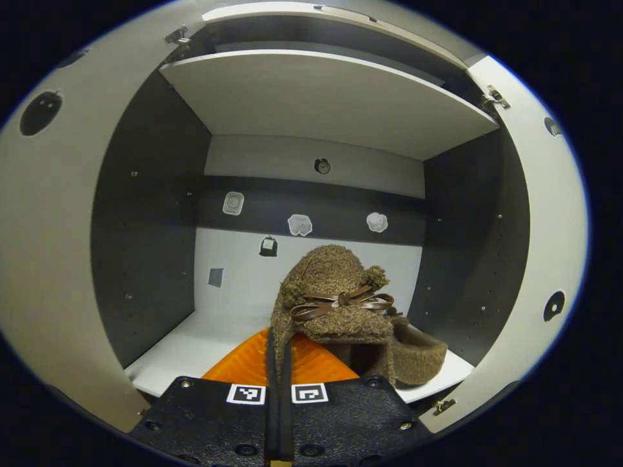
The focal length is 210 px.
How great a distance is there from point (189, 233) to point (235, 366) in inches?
12.45

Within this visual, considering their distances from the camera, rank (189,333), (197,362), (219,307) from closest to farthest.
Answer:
(197,362) < (189,333) < (219,307)

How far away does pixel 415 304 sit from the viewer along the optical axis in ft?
1.292

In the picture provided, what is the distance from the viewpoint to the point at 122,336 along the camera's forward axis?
0.127 meters

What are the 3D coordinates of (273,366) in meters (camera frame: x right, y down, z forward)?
(-0.016, 0.076, 0.083)

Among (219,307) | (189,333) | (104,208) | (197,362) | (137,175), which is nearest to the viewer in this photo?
(104,208)

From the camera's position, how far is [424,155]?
1.238 feet

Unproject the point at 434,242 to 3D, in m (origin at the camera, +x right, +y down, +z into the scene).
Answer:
(0.253, 0.018, 0.371)

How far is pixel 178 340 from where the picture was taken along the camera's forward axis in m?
0.233

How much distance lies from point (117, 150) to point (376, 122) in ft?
1.172

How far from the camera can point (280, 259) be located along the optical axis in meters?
0.378

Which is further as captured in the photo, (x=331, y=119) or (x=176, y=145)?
(x=331, y=119)

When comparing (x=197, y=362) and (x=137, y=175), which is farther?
(x=197, y=362)

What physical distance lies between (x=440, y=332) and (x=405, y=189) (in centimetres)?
32.6

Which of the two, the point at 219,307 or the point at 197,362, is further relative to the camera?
the point at 219,307

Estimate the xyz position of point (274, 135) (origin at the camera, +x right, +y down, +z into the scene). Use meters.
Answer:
(-0.067, -0.221, 0.365)

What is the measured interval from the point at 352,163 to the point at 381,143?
80 mm

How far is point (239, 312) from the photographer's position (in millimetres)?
372

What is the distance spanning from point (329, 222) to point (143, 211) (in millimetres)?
303

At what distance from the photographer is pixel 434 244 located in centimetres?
37.0

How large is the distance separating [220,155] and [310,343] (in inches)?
15.46

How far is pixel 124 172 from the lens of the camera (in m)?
0.134

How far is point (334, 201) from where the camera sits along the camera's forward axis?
0.382 meters
